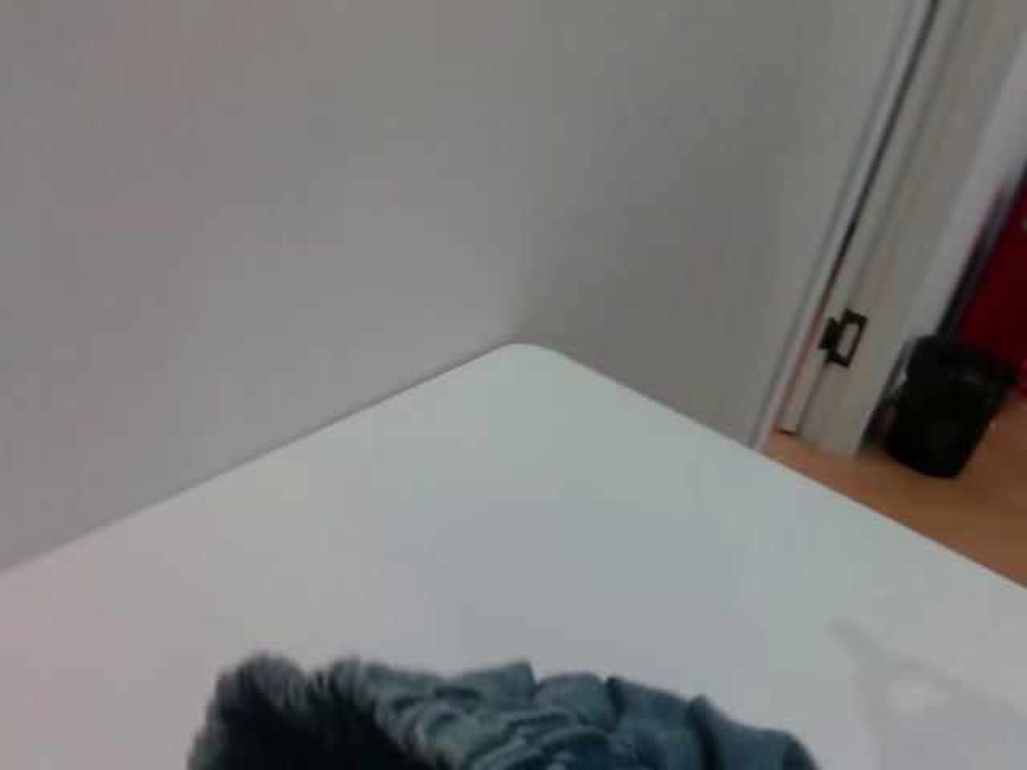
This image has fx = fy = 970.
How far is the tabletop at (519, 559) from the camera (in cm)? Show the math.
Physical size ≈ 46.0 cm
Endpoints: (36, 559), (963, 559)
Size in the image = 963 - 36 = 927 px
Distance = focal length × physical size / size in the image = 970 × 46.0 / 927 = 48.1 cm
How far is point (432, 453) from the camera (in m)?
0.529
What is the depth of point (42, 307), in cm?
35.6
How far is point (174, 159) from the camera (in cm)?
37.2
